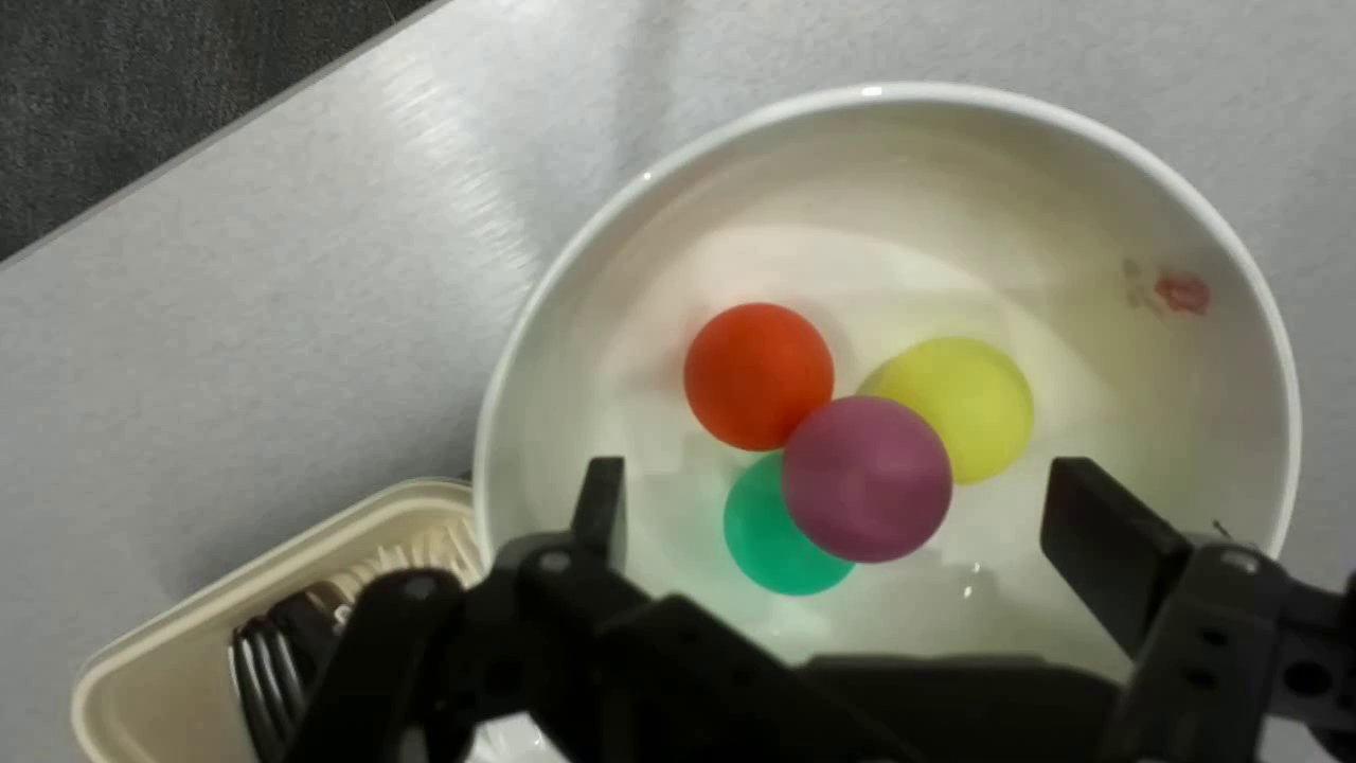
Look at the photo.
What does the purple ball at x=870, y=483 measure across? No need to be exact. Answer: Something like 40 mm.
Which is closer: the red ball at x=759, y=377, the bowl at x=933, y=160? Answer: The bowl is in front.
